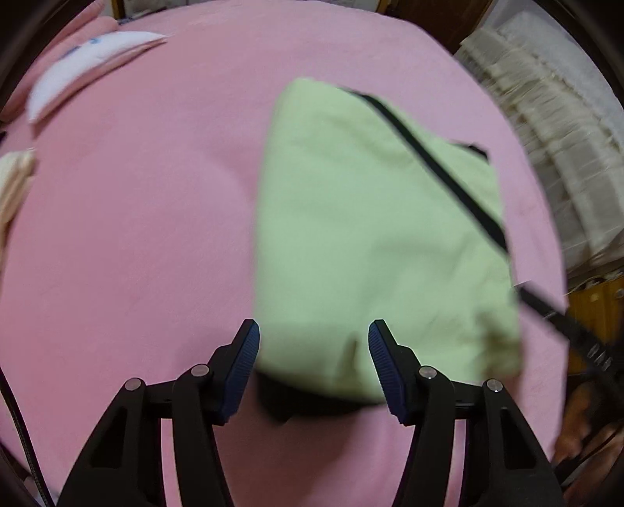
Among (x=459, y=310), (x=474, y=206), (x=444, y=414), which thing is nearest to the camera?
(x=444, y=414)

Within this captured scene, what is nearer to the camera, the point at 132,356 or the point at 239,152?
the point at 132,356

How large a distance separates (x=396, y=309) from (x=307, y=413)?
0.327ft

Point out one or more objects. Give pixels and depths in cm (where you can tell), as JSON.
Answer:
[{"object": "pink bedspread", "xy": [137, 242], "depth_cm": 17.6}, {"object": "light green garment", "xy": [374, 242], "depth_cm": 17.3}, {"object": "cream cloth", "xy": [16, 179]}]

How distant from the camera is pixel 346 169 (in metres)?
0.188

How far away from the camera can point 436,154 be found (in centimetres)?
23.2

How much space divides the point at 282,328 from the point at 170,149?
22.6 centimetres

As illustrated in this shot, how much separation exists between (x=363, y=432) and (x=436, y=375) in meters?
0.132

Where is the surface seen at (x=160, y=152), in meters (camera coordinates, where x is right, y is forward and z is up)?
(-0.172, 0.206, 0.126)

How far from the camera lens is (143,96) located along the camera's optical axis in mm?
232

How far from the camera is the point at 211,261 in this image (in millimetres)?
185

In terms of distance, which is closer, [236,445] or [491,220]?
[236,445]

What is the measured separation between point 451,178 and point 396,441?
0.895 ft

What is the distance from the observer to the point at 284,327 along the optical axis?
0.484 ft

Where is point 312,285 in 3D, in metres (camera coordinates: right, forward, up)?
(-0.001, 0.157, -0.013)

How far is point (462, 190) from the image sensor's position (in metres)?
0.224

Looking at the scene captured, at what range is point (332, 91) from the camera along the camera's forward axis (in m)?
0.220

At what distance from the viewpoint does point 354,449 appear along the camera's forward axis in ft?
0.504
